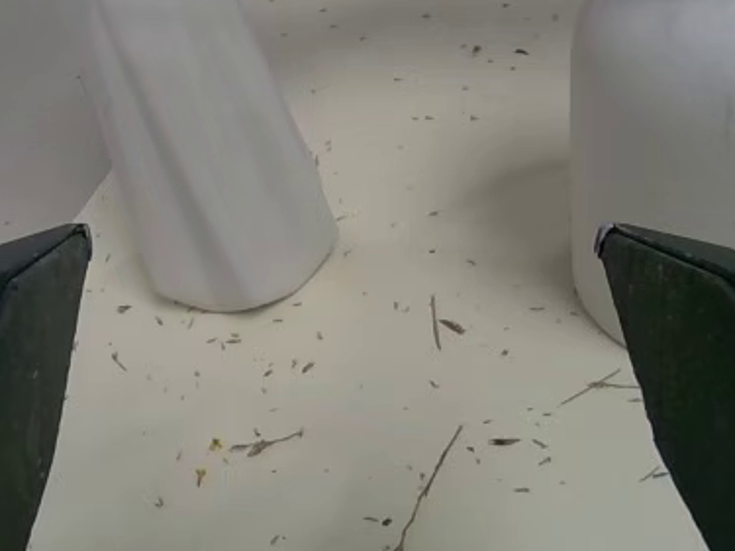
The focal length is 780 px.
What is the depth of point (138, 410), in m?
0.230
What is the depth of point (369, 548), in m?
0.185
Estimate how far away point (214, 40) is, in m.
0.211
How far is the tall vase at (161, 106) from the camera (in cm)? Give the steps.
Physical size: about 5.1 cm
Opposite edges: (100, 128), (267, 70)
Apparent size = sqrt((267 - 100)^2 + (128 - 70)^2) = 177 px
Distance = focal length * physical size / apparent size = 780 * 5.1 / 177 = 22.5 cm
